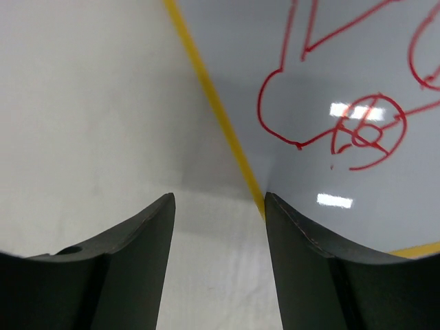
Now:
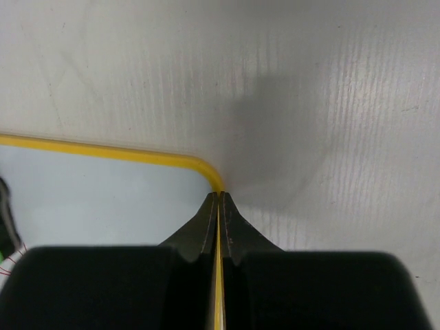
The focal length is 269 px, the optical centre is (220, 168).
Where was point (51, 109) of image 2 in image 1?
[87, 140]
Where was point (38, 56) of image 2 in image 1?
[83, 91]
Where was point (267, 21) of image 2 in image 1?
[312, 97]
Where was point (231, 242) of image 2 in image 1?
on the gripper
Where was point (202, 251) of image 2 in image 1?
on the gripper
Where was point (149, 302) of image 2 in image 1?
on the gripper
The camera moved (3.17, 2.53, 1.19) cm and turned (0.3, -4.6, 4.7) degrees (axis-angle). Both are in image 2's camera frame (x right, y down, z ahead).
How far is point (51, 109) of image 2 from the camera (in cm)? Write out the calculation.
Match in image 1: (87, 140)
Lens distortion: small
Without the rotation = (87, 140) rotated by (-0.3, 4.6, -4.7) degrees = (111, 152)
Disparity in x = 111 - 51 = 60 px
Pixels from centre = 111 - 220 = -109 px
Depth = (focal length * move right - pixels from centre * move ahead) / disparity = (269 * 3.17 - (-109) * 1.19) / 60 = (852.73 - (-129.71)) / 60 = 982.44 / 60 = 16.4 cm
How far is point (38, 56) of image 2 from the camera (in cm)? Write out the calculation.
Match in image 1: (83, 91)
Lens distortion: small
Without the rotation = (83, 91) rotated by (-0.3, 4.6, -4.7) degrees = (104, 106)
Disparity in x = 104 - 38 = 66 px
Pixels from centre = 104 - 220 = -116 px
Depth = (focal length * move right - pixels from centre * move ahead) / disparity = (269 * 3.17 - (-116) * 1.19) / 66 = (852.73 - (-138.04)) / 66 = 990.77 / 66 = 15.0 cm
